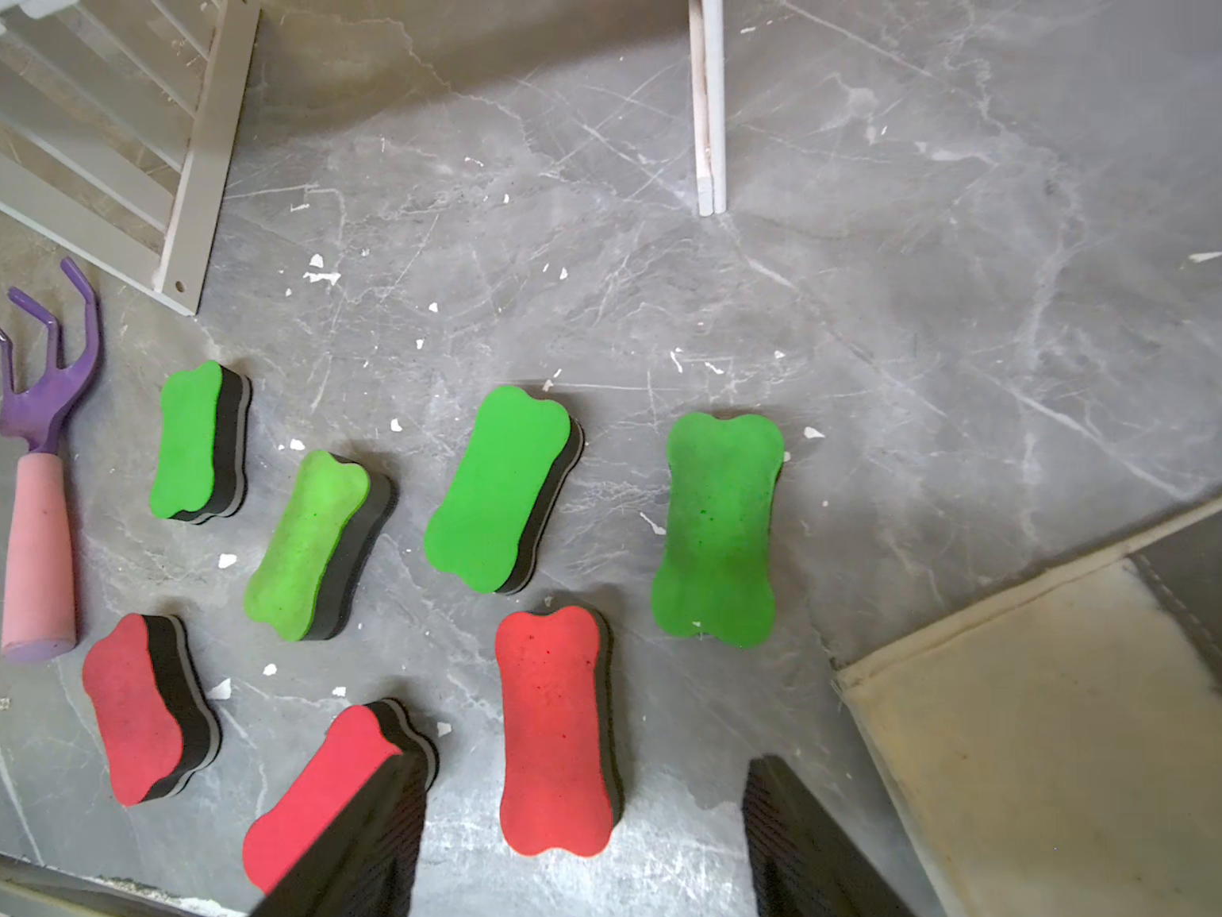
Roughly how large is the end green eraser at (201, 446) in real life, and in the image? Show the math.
Real size ~ 7.4 cm
Edge pixels: (194, 522), (211, 361)
Size in the image = sqrt((211 - 194)**2 + (522 - 361)**2) = 162 px
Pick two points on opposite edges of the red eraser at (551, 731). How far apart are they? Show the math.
Real size ~ 3.5 cm
Edge pixels: (505, 733), (610, 730)
Size in the image = sqrt((610 - 505)**2 + (733 - 730)**2) = 105 px
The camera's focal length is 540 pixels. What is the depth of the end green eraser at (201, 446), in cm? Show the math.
Distance = focal length * real size / size in the image = 540 * 7.4 / 162 = 24.7 cm
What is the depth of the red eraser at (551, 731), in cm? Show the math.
Distance = focal length * real size / size in the image = 540 * 3.5 / 105 = 18.0 cm
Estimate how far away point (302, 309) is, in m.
0.28
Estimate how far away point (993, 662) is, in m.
0.16
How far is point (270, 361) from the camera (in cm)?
27.7
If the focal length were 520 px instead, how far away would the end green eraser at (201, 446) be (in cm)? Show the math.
Distance = focal length * real size / size in the image = 520 * 7.4 / 162 = 23.8 cm
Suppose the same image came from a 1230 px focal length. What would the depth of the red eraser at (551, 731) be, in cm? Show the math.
Distance = focal length * real size / size in the image = 1230 * 3.5 / 105 = 41.0 cm
